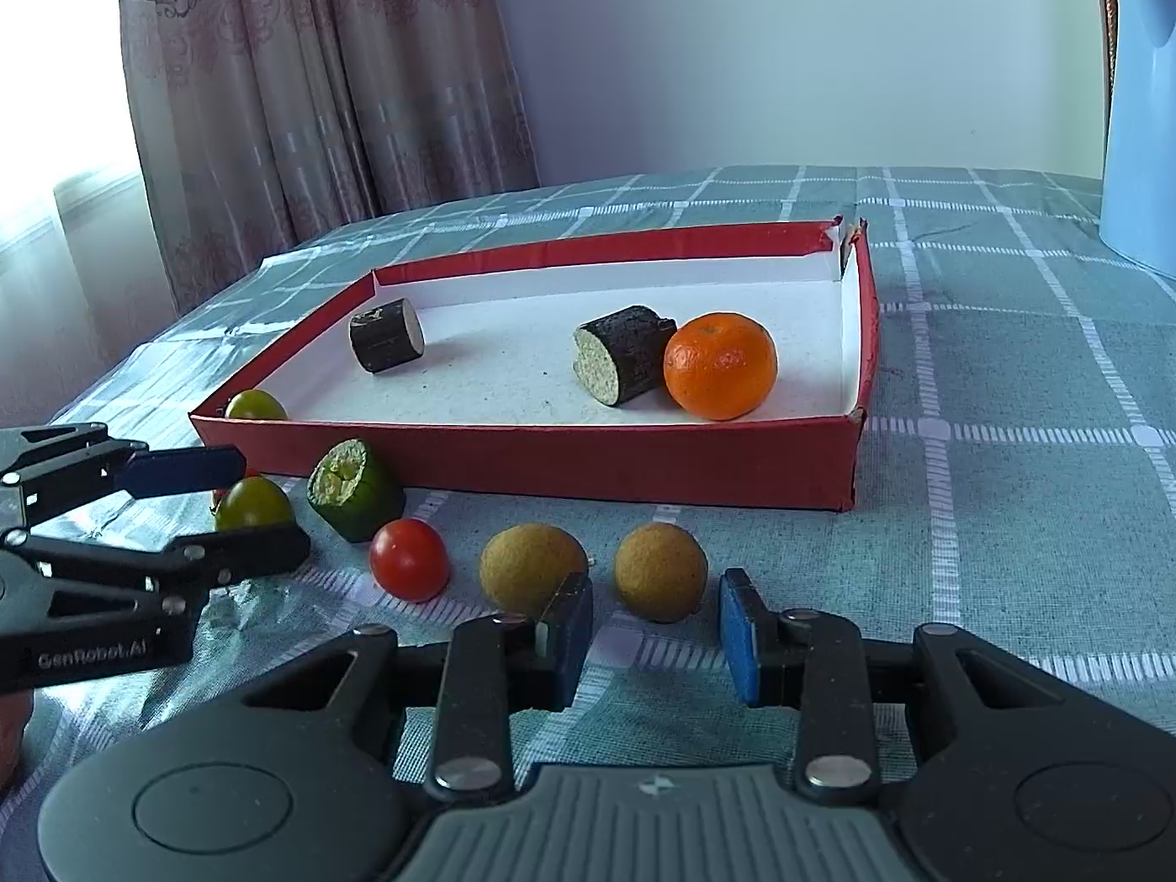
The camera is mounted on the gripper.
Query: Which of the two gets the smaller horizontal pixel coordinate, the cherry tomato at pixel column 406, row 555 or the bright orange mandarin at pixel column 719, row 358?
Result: the cherry tomato
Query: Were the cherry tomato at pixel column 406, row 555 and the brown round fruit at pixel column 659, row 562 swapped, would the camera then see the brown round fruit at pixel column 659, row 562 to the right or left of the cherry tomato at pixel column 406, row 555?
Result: left
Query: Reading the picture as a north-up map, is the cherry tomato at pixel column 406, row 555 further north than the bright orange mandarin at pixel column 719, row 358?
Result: no
